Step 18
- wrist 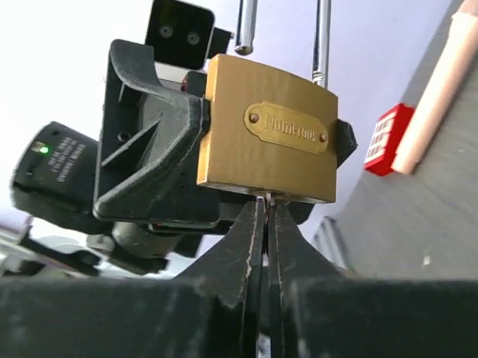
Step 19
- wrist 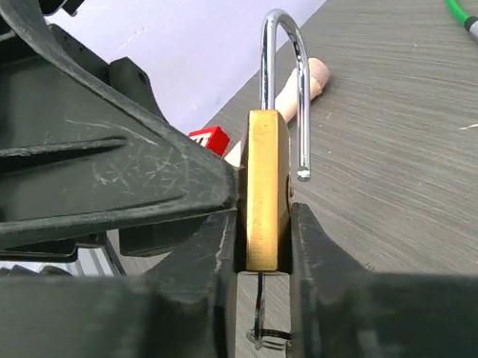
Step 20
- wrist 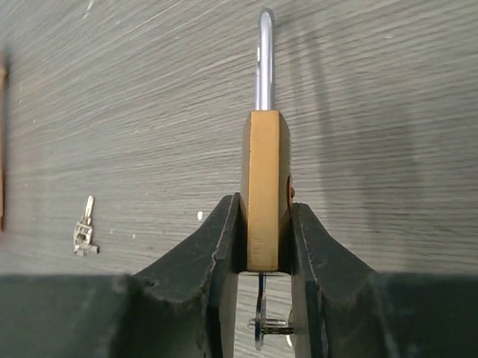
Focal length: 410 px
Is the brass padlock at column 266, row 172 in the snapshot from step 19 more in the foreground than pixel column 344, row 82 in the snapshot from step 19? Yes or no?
yes
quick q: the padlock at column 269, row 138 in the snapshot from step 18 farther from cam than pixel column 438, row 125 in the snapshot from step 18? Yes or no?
no
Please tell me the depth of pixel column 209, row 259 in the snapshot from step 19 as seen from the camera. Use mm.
92 millimeters
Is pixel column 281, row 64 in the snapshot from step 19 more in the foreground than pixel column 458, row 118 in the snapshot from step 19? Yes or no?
no
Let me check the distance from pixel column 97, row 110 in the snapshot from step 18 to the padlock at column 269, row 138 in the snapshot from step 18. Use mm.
715 millimeters
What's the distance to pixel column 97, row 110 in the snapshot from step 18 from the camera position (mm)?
789 millimeters
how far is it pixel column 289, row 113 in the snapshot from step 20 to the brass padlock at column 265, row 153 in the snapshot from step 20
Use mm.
91 millimeters
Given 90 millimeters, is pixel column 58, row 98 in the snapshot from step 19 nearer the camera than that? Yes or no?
no
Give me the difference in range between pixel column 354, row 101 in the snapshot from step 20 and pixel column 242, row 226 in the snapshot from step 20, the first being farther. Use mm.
49 millimeters
